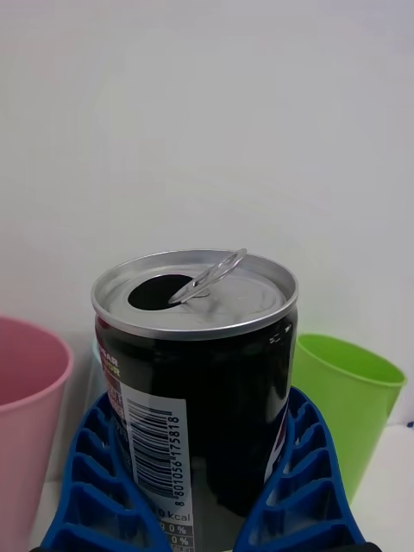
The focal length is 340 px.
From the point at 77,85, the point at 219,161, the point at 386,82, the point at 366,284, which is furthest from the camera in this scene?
the point at 366,284

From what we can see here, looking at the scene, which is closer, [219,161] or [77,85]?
[77,85]

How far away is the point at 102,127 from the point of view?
1.120 feet

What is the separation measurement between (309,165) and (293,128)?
0.05 meters

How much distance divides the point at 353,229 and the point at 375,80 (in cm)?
21.3

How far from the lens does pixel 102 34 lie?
32.0 centimetres

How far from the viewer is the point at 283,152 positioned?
442 mm

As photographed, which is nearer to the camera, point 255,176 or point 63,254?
point 63,254

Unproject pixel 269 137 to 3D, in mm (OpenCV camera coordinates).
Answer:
(81, -178, 428)

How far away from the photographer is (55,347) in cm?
32.4

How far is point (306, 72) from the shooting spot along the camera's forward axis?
0.43 m

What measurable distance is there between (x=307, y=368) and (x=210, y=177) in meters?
0.30

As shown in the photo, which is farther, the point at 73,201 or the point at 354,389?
the point at 354,389

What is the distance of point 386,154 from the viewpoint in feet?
1.72

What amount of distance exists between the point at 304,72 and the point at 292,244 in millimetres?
222

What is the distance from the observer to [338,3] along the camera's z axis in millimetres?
421

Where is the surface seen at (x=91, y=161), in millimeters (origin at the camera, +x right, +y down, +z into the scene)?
(-117, -119, 346)

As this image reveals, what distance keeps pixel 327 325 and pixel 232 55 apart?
433 mm

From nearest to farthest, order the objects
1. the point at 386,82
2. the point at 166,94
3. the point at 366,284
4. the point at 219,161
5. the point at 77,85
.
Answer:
the point at 77,85, the point at 166,94, the point at 219,161, the point at 386,82, the point at 366,284

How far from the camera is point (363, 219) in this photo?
0.54m

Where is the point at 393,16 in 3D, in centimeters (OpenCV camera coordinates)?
(25.8, -35.9, 46.3)

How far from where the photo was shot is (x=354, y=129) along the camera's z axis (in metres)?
0.48

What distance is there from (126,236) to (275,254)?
0.22 meters
